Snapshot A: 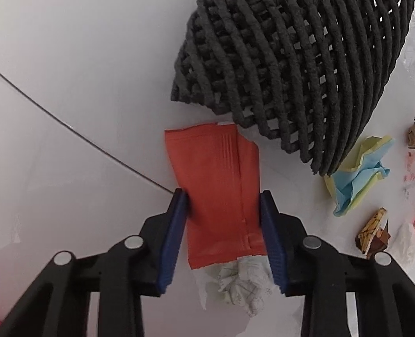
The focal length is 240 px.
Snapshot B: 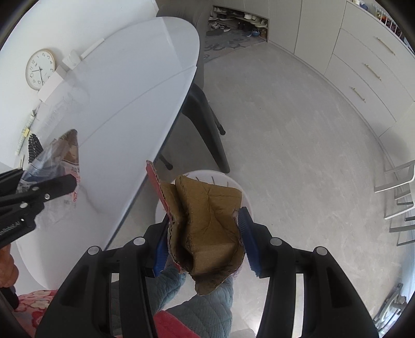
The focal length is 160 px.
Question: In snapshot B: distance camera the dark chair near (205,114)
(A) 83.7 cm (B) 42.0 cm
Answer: B

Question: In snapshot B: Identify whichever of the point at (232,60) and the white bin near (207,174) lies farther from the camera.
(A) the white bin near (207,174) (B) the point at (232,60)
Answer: B

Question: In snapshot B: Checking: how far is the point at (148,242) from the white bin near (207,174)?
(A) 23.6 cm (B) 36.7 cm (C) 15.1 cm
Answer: B

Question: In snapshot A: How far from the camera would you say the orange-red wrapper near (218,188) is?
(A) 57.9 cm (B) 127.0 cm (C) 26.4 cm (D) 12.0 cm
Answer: D

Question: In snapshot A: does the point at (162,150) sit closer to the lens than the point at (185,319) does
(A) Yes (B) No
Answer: A

